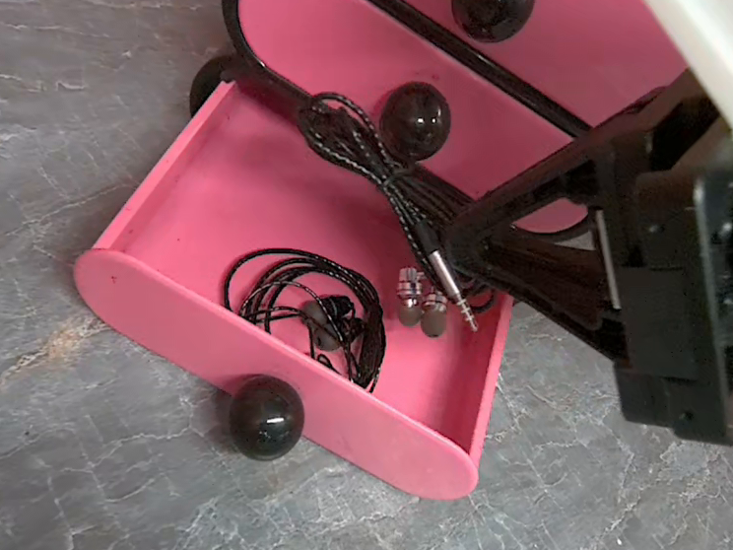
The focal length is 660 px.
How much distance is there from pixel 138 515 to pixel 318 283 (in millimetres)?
129

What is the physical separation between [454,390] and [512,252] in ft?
0.358

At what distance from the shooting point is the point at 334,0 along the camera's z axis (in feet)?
0.919

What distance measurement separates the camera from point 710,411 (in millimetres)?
152

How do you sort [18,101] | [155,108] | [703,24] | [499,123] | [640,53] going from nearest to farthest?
[703,24] < [640,53] < [499,123] < [18,101] < [155,108]

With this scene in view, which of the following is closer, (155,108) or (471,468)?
(471,468)

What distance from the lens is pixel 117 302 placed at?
0.855 feet

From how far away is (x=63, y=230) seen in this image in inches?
11.52

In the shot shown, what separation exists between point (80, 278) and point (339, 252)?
127 mm

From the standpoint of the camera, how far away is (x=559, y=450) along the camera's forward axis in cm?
34.9

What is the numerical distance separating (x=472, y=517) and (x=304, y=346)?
10.7 cm

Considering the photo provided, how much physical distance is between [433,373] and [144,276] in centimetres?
14.7

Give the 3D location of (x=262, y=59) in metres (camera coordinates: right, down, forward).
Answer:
(-0.047, -0.091, 0.305)

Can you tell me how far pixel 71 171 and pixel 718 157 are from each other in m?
0.273

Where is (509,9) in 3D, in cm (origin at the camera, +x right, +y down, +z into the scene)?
(5.1, -8.7, 24.0)

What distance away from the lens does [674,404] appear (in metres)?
0.156

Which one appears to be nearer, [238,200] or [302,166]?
[238,200]

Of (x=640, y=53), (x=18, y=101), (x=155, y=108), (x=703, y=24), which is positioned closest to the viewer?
(x=703, y=24)

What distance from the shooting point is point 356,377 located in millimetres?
298

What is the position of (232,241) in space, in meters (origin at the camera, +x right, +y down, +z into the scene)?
(-0.064, -0.014, 0.315)

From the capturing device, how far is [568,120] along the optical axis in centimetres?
28.5

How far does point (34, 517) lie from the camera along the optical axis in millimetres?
224
